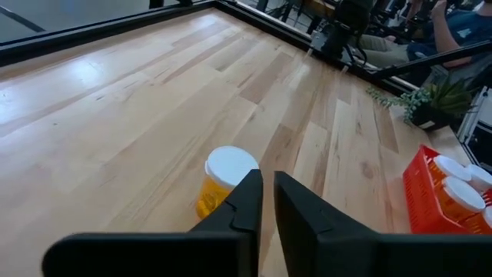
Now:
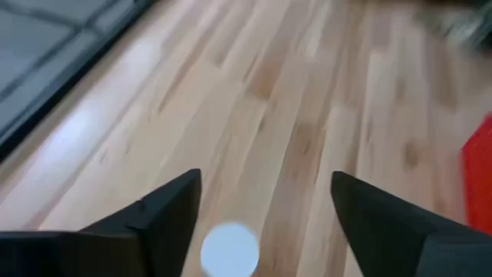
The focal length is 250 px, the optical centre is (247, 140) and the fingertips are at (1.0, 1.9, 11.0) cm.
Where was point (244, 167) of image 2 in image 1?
[234, 141]
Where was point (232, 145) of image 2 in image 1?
[224, 124]
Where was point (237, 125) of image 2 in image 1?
[231, 112]
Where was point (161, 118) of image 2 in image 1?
[163, 88]
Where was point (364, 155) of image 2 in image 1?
[332, 160]
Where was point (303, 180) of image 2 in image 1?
[284, 163]
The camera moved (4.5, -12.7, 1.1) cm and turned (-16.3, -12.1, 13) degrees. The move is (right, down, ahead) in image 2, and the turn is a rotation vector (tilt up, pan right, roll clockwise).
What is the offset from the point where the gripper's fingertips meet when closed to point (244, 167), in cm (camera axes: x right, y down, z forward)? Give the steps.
Same point in image 1: (234, 141)
Lens distortion: small
With the camera's turn undone = (234, 141) rotated by (16.3, 12.1, -13) degrees = (280, 65)
Disparity in y = 65 - 167 = -102 px
Pixels from centre = 65 - 140 = -75 px
Depth = (focal length * move down - pixels from centre * move ahead) / disparity = (250 * (-12.7) - (-75) * 1.1) / (-102) = (-3175 - (-82.5)) / (-102) = -3092.5 / (-102) = 30.3 cm
Right of the camera = (x - centre x) * depth / focal length = (244 - 247) * 30.3 / 250 = -0.4 cm
Down from the camera = (y - centre y) * depth / focal length = (167 - 140) * 30.3 / 250 = 3.3 cm
From the fingertips = (right, down, depth) - fingertips = (-0.4, 3.3, 30.3) - (1.0, 1.9, 11.0) = (-1.4, 1.4, 19.3) cm
Between the fingers? no
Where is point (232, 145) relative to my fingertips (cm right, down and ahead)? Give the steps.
Same point in image 1: (224, 124)
Lens distortion: small
With the camera's turn undone = (224, 124) rotated by (16.3, 12.1, -13) degrees = (265, 49)
Disparity in y = 49 - 145 = -96 px
Pixels from centre = 49 - 140 = -91 px
Depth = (focal length * move down - pixels from centre * move ahead) / disparity = (250 * (-12.7) - (-91) * 1.1) / (-96) = (-3175 - (-100.1)) / (-96) = -3074.9 / (-96) = 32.0 cm
Right of the camera = (x - centre x) * depth / focal length = (232 - 247) * 32.0 / 250 = -1.9 cm
Down from the camera = (y - centre y) * depth / focal length = (145 - 140) * 32.0 / 250 = 0.6 cm
From the fingertips = (right, down, depth) - fingertips = (-1.9, 0.6, 32.0) - (1.0, 1.9, 11.0) = (-2.9, -1.3, 21.0) cm
Between the fingers? no
